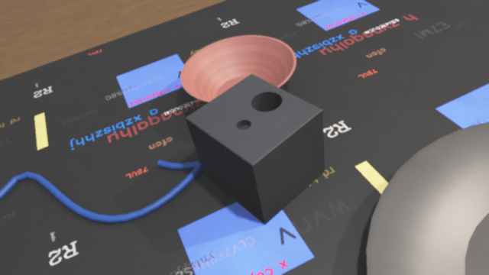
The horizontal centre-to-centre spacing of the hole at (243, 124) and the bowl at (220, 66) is 10.6 cm.
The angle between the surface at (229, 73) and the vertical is 44 deg.
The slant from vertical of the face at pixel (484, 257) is 90 deg.
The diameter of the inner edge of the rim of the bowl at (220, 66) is 9.4 cm.
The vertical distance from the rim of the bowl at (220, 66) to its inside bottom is 2.8 cm.
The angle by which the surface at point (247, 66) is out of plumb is 44 deg.
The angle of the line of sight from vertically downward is 47 deg.
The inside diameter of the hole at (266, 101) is 2.0 cm.
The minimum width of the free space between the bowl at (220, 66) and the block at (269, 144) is 0.6 cm.
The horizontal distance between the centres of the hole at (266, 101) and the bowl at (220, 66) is 8.9 cm.
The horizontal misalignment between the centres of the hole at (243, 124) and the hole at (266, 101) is 2.4 cm.
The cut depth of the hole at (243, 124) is 0.5 cm.
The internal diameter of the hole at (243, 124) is 0.9 cm.
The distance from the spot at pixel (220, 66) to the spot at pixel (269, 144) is 16.5 cm.
